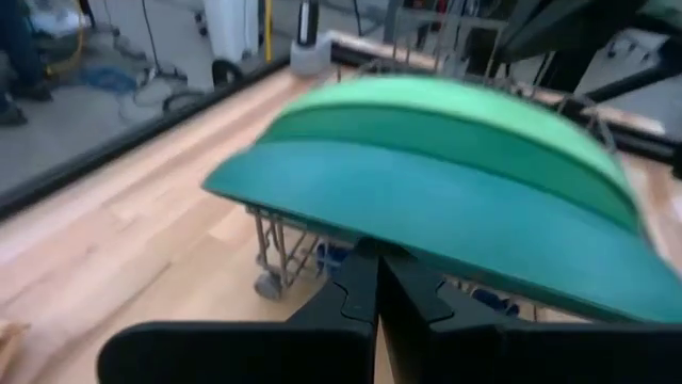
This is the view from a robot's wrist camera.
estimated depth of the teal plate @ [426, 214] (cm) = 10
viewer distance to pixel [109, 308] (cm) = 31
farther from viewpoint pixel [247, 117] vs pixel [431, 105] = pixel [247, 117]
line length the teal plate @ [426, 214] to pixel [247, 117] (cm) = 52
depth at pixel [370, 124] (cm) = 13
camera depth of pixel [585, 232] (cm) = 10
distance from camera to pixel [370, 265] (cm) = 8
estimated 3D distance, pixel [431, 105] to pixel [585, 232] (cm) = 7
